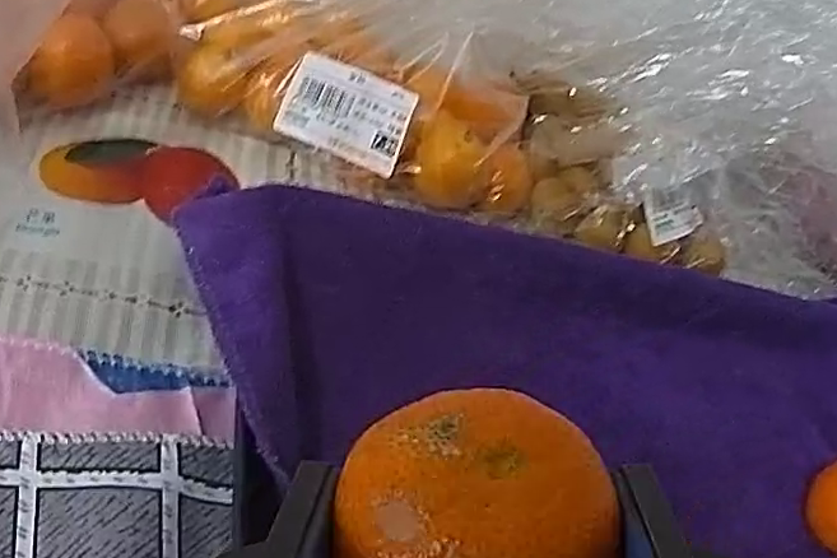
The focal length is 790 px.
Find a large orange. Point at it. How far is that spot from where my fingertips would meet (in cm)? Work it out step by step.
Where the fingertips would meet: at (473, 490), depth ≈ 13.1 cm
Large orange: at (477, 524), depth ≈ 9.7 cm
Forward = object depth - fingertip depth = 9.7 - 13.1 = -3.4 cm
Right of the fingertips ≈ 0.1 cm
Down from the fingertips ≈ -0.4 cm
Straight-line distance = √(forward² + right² + down²) = √((-3.4)² + 0.1² + (-0.4)²) = 3.4 cm
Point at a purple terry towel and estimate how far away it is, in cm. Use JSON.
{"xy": [343, 311], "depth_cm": 26.2}
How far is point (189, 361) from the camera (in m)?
0.240
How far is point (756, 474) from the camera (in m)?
0.300
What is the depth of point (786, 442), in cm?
31.8
